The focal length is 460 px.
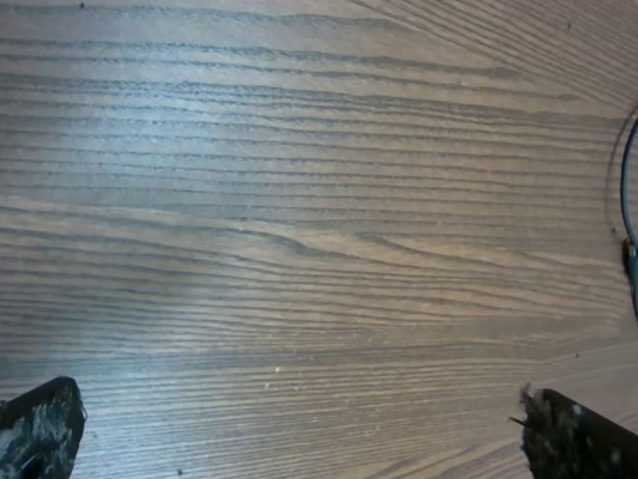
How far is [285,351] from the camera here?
265 millimetres

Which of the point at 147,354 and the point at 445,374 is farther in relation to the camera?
the point at 445,374

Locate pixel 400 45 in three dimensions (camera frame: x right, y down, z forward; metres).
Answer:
(0.046, -0.109, 0.259)

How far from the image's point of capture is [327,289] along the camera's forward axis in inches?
10.61

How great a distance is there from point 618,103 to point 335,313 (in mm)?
288

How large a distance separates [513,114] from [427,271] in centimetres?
12.2

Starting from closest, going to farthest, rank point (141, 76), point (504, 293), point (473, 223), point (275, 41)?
1. point (141, 76)
2. point (275, 41)
3. point (473, 223)
4. point (504, 293)

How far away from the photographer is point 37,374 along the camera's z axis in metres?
0.203

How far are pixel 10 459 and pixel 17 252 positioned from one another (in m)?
0.145

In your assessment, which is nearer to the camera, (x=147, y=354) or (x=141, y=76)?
(x=141, y=76)

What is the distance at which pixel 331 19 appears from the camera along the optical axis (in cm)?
23.6

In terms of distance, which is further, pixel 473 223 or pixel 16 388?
pixel 473 223

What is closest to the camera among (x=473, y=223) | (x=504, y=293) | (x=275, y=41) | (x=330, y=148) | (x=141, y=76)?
(x=141, y=76)

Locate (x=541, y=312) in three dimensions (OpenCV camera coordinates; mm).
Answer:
(181, 59, 374)

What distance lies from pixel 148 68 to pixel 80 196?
0.209 ft

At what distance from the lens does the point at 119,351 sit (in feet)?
0.718

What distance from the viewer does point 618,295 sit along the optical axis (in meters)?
0.427

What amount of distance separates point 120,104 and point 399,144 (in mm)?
153

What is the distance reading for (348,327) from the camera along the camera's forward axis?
11.13 inches

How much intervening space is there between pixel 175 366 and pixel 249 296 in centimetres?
5.3

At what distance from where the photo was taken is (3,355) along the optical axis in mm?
195

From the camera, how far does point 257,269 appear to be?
245mm

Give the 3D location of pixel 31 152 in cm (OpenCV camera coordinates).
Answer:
(-11.8, -3.6, 18.5)
